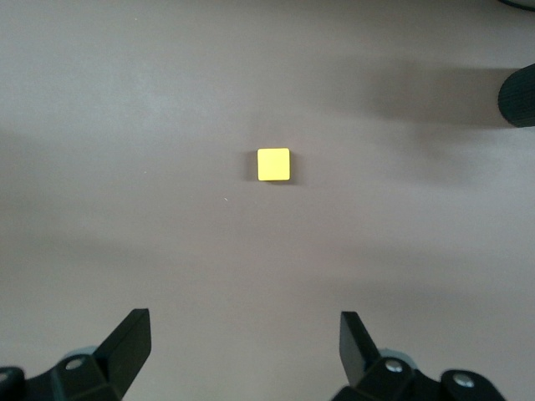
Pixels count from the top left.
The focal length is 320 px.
Ignoring sideways offset, the small bright yellow cube is ahead of the fingertips along the gripper's pointing direction by 0.358 m.
Aligning the TCP with the small bright yellow cube requires a shift to the right.
In end-effector coordinates, the vertical delta from the gripper's pointing axis to the small bright yellow cube is 0.083 m up.
